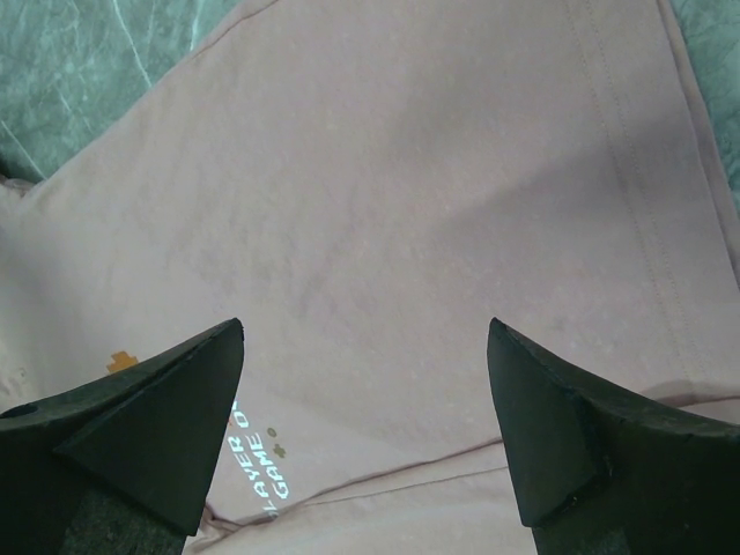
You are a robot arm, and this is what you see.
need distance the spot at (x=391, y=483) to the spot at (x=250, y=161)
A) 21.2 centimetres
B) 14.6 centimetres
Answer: A
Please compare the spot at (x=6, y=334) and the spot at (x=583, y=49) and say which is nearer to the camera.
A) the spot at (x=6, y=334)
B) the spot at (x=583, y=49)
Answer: B
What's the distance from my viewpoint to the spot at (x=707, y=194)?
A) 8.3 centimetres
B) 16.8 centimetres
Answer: B
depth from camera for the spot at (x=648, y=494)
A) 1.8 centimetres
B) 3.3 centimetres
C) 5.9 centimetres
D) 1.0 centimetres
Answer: C
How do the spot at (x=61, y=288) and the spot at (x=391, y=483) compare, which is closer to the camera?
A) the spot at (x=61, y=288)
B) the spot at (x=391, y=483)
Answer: B
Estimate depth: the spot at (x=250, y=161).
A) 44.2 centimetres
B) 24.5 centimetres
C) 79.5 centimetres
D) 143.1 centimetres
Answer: B
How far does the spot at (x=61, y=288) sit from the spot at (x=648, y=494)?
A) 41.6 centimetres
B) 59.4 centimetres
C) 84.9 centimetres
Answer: A
